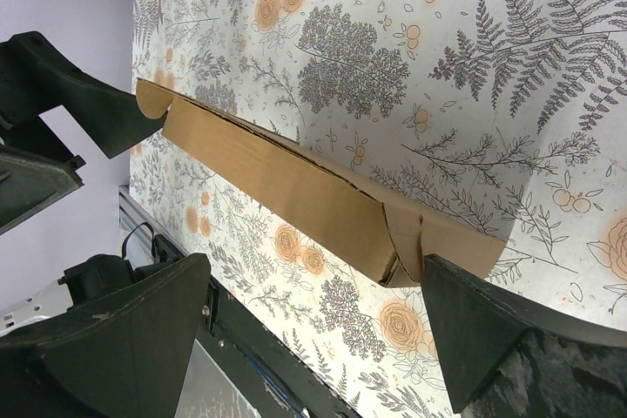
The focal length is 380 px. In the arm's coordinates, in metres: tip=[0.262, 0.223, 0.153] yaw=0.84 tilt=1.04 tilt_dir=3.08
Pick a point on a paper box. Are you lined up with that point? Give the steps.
Paper box: at (370, 225)
Where the gripper would land if it went straight down: (332, 255)
Error right in the image ≈ 0.019 m
Error up in the image ≈ 0.015 m
Image right, in the arm's axes = (cos(yaw), sin(yaw)) = (cos(0.84), sin(0.84)) = (0.667, 0.745)
Image up, in the arm's axes = (-sin(yaw), cos(yaw)) = (-0.745, 0.667)
Move = error right × image right + error up × image up = 0.019 × (0.667, 0.745) + 0.015 × (-0.745, 0.667) = (0.001, 0.024) m
Target = tip + move = (0.262, 0.223) + (0.001, 0.024) = (0.263, 0.247) m
Length of the move = √(0.001² + 0.024²) = 0.024 m
Lined up (within 0.02 m)? 0.024 ≥ 0.02, so no
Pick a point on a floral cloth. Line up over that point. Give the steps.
Floral cloth: at (495, 104)
Where the gripper would land if it went straight down: (332, 255)
Error right in the image ≈ 0.008 m
Error up in the image ≈ 0.073 m
Image right, in the arm's axes = (cos(yaw), sin(yaw)) = (cos(0.84), sin(0.84)) = (0.667, 0.745)
Image up, in the arm's axes = (-sin(yaw), cos(yaw)) = (-0.745, 0.667)
Move = error right × image right + error up × image up = 0.008 × (0.667, 0.745) + 0.073 × (-0.745, 0.667) = (-0.049, 0.055) m
Target = tip + move = (0.262, 0.223) + (-0.049, 0.055) = (0.213, 0.278) m
Length of the move = √((-0.049)² + 0.055²) = 0.074 m
Already lined up (within 0.02 m)? 0.074 ≥ 0.02, so no
